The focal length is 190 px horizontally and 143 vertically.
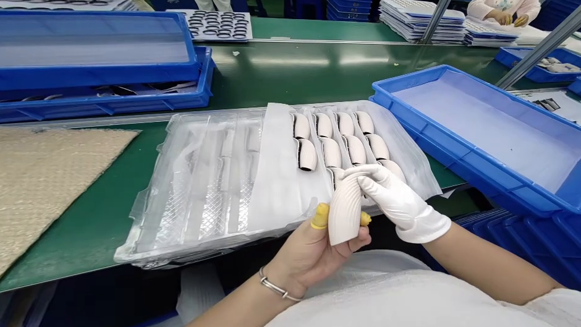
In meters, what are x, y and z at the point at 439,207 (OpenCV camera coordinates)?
(0.941, 0.395, 1.072)

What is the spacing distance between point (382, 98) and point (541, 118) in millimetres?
485

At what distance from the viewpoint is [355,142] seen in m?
0.428

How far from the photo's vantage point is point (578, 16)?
0.736 feet

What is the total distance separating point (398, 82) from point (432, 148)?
29.2 cm

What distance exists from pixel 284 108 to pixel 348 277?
1.506 feet

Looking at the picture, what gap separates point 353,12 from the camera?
1.640 metres

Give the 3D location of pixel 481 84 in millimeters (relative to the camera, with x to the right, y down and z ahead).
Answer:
(599, -333, 424)

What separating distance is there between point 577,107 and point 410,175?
1.033m

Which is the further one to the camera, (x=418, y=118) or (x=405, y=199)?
(x=418, y=118)

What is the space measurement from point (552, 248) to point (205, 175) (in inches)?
28.38

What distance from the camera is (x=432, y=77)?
50.8cm

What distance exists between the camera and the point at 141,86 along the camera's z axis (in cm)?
76.3

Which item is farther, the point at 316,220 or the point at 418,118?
the point at 418,118

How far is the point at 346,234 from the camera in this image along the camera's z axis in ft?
0.701

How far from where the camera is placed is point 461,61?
2.964ft

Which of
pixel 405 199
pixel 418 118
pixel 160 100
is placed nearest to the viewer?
pixel 405 199

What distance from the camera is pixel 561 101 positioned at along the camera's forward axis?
0.462 meters

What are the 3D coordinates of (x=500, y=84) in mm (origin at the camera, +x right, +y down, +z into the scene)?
(776, -391, 471)

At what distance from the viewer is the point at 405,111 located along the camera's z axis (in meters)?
0.400

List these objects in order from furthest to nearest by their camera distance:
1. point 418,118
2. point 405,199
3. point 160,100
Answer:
point 160,100
point 418,118
point 405,199

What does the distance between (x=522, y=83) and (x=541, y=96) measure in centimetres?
28.1
